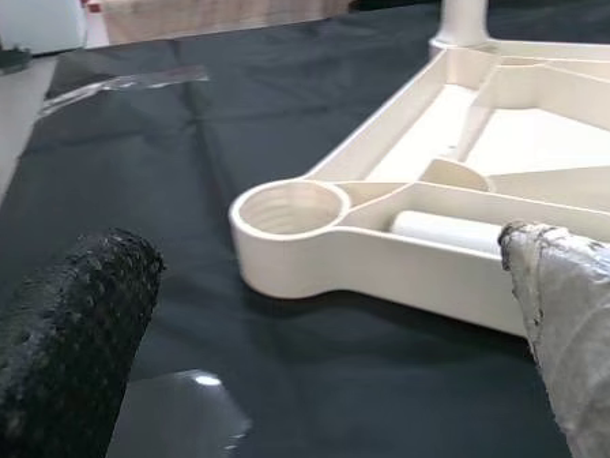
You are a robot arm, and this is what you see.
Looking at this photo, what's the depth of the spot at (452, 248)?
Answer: Approx. 20.9 centimeters
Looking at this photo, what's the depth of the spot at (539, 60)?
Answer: Approx. 42.7 centimeters
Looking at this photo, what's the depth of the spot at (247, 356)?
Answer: Approx. 22.1 centimeters
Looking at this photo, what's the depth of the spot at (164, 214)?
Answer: Approx. 32.0 centimeters
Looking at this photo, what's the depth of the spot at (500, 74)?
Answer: Approx. 42.3 centimeters
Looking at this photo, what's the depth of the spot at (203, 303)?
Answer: Approx. 25.0 centimeters
